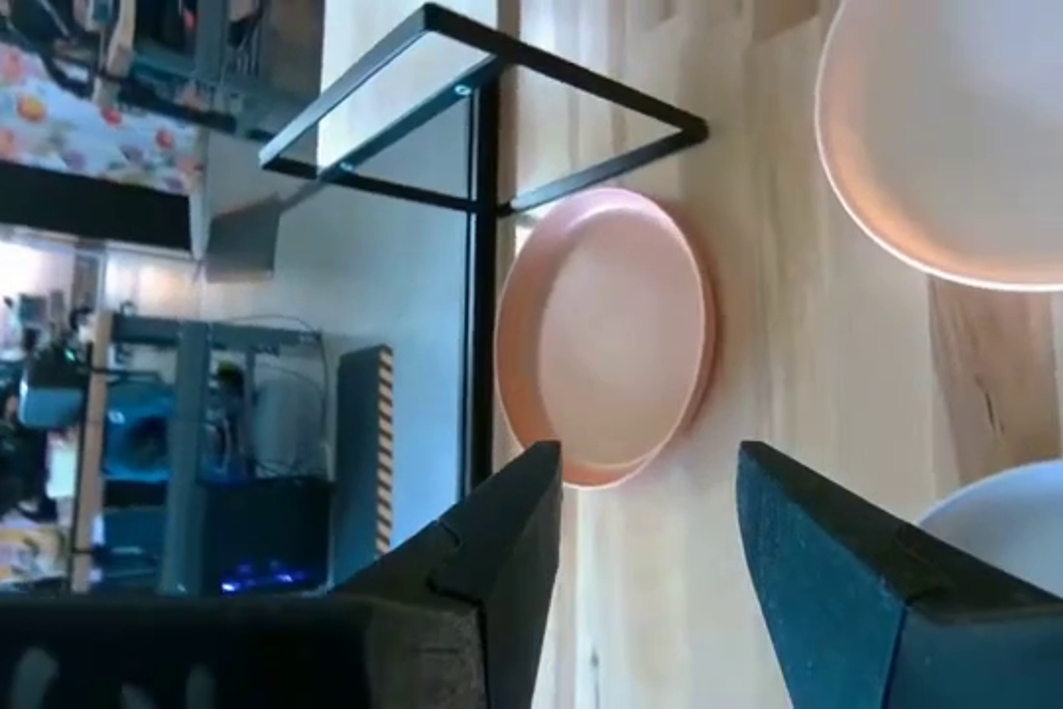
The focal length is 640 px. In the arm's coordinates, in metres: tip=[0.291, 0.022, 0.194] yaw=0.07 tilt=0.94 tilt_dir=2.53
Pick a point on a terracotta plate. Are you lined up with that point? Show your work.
Terracotta plate: at (605, 308)
Where the gripper would land if lowered vertically: (993, 473)
Error right in the picture ≈ -0.218 m
Error up in the picture ≈ 0.108 m
Picture right, in the arm's axes = (cos(yaw), sin(yaw)) = (cos(0.07), sin(0.07)) = (0.998, 0.070)
Picture up, in the arm's axes = (-sin(yaw), cos(yaw)) = (-0.070, 0.998)
Move = error right × picture right + error up × picture up = -0.218 × (0.998, 0.070) + 0.108 × (-0.070, 0.998) = (-0.225, 0.093) m
New position = tip + move = (0.291, 0.022) + (-0.225, 0.093) = (0.066, 0.115) m
Distance to move = √((-0.225)² + 0.093²) = 0.243 m
Lined up (within 0.02 m)? 0.243 ≥ 0.02, so no
